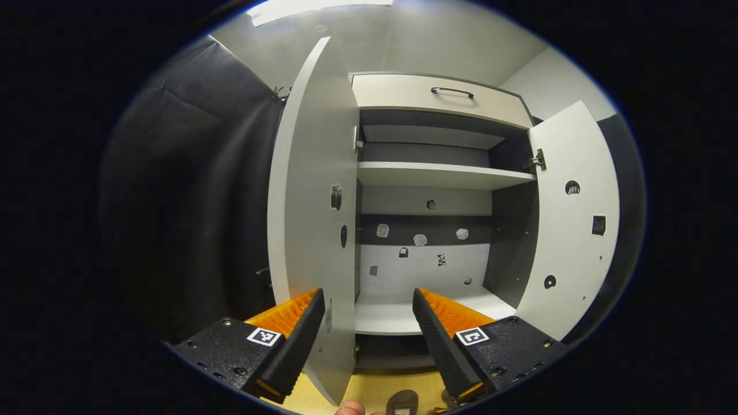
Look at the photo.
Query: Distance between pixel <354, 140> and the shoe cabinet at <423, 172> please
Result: Around 17.8cm
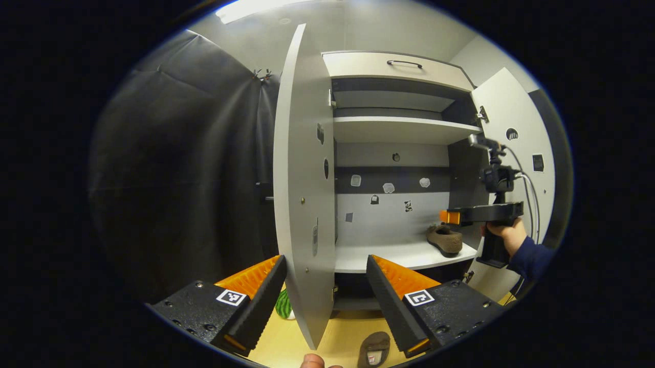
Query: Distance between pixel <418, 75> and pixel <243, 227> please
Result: Around 100.0cm
